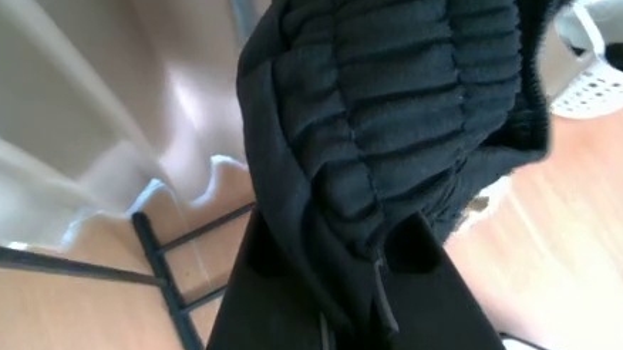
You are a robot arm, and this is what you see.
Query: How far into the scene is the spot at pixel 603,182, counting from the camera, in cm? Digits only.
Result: 131.1
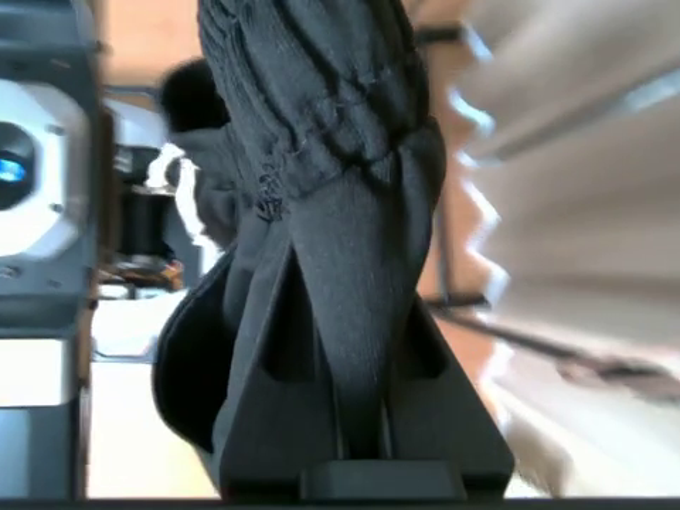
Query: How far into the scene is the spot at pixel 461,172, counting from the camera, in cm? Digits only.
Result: 131.9
